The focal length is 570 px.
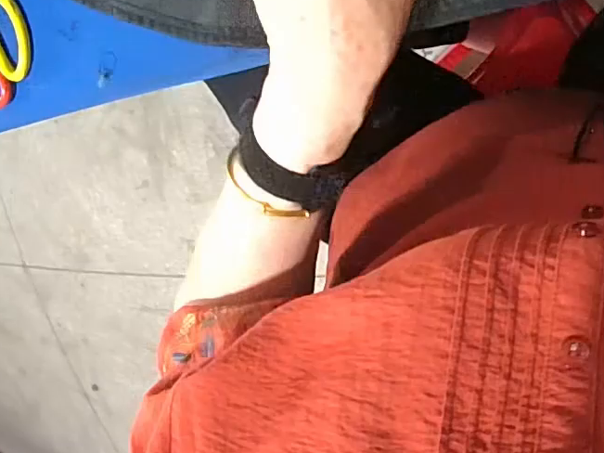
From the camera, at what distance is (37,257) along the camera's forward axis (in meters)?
1.76

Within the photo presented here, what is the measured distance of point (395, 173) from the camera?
42.6 cm

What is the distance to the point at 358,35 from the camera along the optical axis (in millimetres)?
254

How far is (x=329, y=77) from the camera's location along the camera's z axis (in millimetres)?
270

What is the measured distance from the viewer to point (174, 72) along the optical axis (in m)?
0.38

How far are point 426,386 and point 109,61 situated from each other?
32.2cm

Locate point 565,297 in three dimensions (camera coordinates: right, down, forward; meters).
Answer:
(0.108, 0.034, 0.222)

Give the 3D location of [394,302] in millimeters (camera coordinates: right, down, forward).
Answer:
(39, 33, 244)

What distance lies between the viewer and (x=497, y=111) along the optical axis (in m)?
0.40

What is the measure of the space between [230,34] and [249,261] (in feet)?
0.47

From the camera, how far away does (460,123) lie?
1.362 feet

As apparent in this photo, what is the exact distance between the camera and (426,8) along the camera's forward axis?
29.2 centimetres

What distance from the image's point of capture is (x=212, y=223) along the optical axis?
368 mm

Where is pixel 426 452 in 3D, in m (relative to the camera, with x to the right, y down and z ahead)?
(0.045, 0.090, 0.207)
